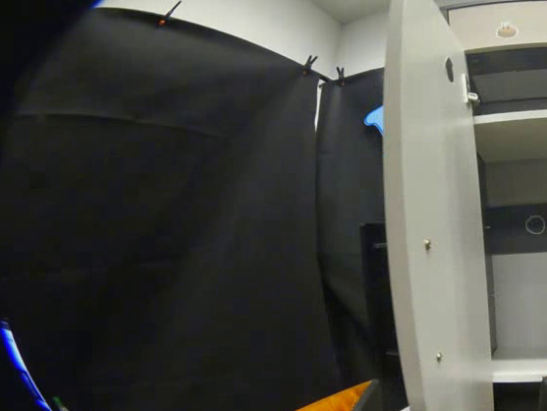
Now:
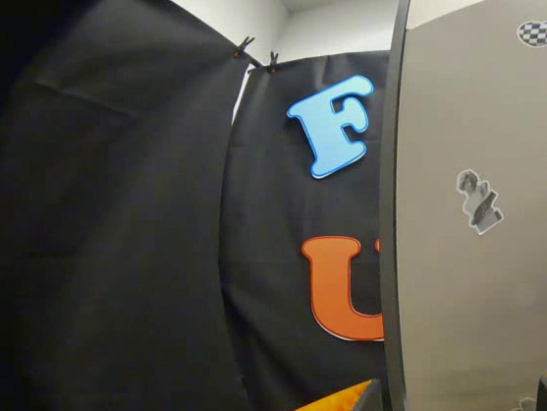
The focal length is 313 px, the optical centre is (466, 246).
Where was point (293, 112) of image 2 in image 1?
[369, 120]
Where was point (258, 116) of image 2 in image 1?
[338, 126]
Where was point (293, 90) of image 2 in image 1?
[365, 100]
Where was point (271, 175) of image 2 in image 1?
[359, 177]
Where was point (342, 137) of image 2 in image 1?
hidden
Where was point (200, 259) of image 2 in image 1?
[299, 253]
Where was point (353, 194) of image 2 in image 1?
hidden
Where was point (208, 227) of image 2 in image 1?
[305, 226]
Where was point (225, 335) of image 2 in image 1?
[323, 318]
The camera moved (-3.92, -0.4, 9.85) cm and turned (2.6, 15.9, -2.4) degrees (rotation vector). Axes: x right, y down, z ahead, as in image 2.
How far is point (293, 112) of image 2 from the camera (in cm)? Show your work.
In image 1: (369, 120)
Lens distortion: too large to triangulate
Estimated depth: about 86.1 cm
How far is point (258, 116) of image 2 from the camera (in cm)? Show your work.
In image 1: (338, 126)
Lens distortion: too large to triangulate
Estimated depth: about 83.6 cm
